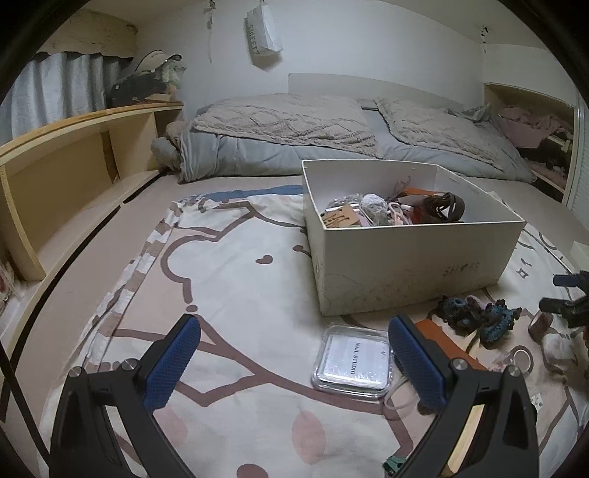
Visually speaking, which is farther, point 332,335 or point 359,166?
point 359,166

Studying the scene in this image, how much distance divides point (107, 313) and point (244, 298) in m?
0.186

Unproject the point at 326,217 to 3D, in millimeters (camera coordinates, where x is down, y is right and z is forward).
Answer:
(-54, 55, 355)

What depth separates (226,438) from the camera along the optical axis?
13.0 centimetres

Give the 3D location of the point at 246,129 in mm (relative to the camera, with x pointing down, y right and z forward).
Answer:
(-418, -156, 682)

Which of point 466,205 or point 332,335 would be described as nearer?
point 332,335

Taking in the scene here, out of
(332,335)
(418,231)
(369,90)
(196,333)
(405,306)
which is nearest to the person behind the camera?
(196,333)

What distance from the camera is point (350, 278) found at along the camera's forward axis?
0.718 ft

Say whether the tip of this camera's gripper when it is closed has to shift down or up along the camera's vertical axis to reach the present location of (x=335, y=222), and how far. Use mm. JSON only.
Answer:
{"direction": "up", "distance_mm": 79}

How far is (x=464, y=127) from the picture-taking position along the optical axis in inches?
30.90

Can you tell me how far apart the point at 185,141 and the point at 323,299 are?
2.293 ft

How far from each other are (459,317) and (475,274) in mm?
77

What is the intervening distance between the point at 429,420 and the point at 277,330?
185mm

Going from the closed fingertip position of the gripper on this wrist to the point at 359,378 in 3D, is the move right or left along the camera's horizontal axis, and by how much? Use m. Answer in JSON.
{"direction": "right", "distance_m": 0.060}

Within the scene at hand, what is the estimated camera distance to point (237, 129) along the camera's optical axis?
0.674 meters

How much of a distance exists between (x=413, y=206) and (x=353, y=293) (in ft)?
0.668

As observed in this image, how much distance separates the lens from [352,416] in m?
0.150

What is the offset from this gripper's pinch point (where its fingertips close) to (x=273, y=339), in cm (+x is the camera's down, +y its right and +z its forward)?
(5.7, -1.9, 9.3)

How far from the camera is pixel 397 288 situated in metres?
0.231

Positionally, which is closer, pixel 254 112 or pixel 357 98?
pixel 254 112

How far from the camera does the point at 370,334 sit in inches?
8.65

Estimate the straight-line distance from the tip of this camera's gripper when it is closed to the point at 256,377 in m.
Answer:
0.104

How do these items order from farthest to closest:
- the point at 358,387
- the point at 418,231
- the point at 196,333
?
the point at 418,231 → the point at 358,387 → the point at 196,333

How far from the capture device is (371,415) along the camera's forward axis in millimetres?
147

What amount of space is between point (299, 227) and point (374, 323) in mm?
233

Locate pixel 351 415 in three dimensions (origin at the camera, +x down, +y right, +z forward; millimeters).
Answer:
(140, 50, 150)

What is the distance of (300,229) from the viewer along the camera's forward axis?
1.332ft
